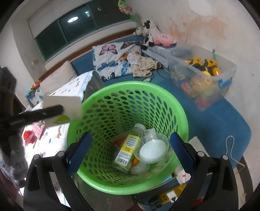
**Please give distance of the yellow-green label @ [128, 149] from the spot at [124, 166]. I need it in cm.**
4.9cm

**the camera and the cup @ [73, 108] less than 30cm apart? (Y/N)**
Y

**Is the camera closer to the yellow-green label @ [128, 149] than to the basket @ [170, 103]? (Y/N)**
N

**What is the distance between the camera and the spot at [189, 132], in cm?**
41.3cm

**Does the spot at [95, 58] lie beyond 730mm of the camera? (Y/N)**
Y

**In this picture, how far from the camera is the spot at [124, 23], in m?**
1.408m

